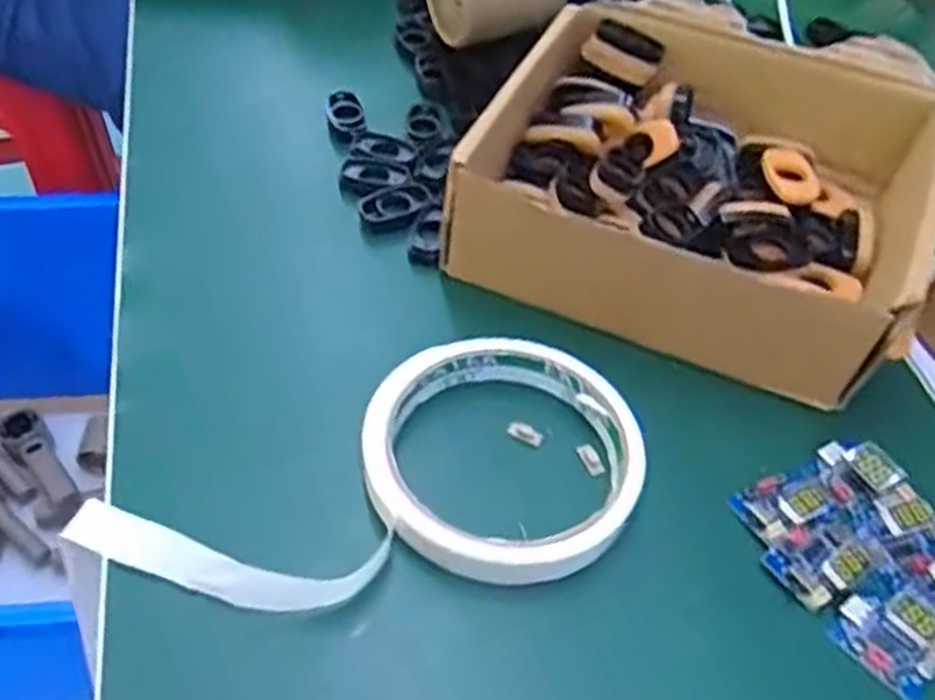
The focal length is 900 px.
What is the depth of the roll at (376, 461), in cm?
29.8
